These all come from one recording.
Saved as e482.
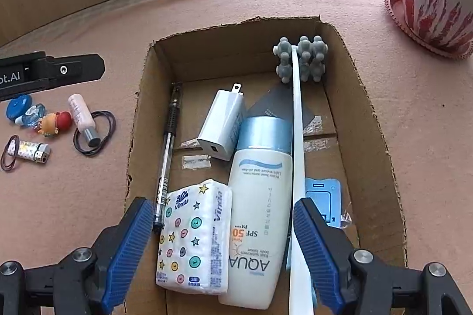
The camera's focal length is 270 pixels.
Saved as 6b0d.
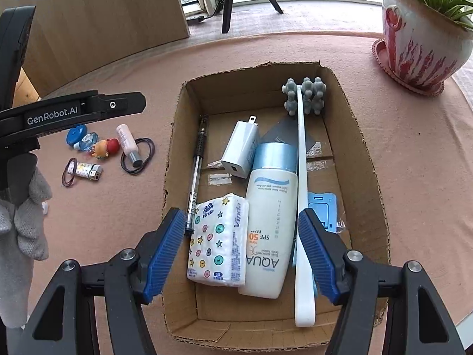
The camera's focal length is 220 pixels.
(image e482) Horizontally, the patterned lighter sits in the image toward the left.
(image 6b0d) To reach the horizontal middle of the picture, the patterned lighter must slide right.
